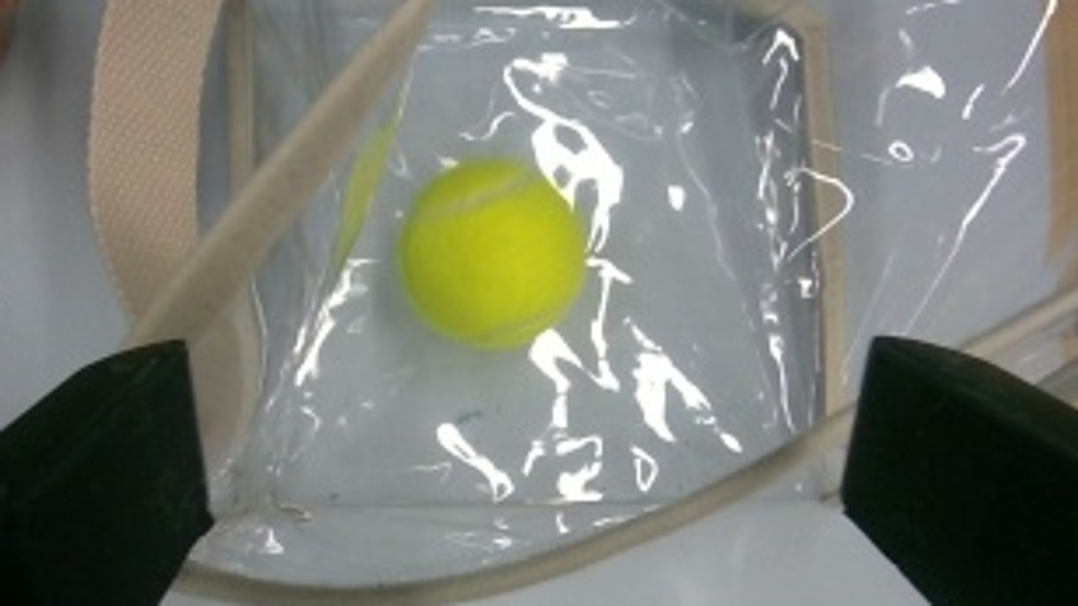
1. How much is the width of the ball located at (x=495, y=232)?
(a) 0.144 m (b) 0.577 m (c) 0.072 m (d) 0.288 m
c
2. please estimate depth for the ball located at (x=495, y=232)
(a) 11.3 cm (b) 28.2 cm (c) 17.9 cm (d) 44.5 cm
b
